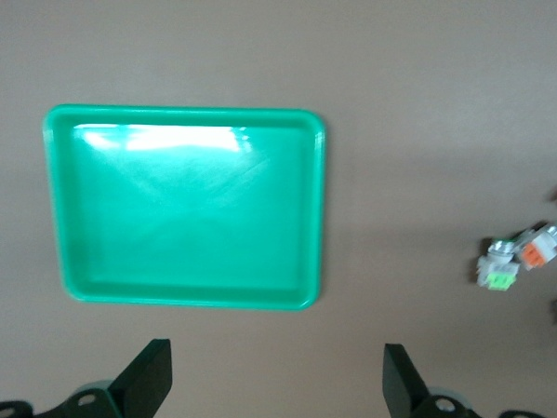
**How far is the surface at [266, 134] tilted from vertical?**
88 degrees

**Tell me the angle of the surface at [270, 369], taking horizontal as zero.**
0 degrees

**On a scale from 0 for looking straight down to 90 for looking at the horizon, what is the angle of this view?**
10 degrees

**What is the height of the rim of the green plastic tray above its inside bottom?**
0.023 m

